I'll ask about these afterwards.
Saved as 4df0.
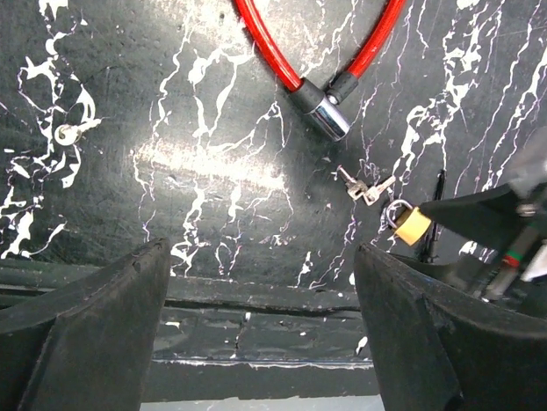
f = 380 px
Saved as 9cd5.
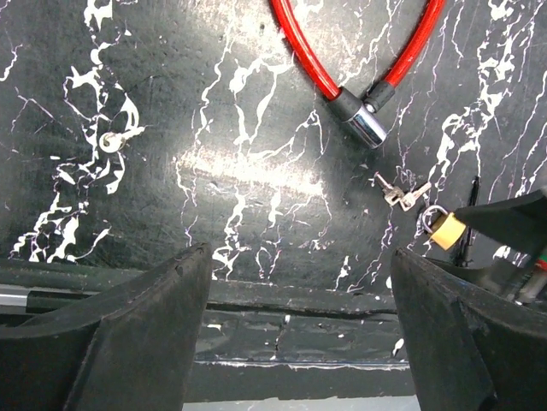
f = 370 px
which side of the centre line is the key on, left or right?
right
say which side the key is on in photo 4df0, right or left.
right
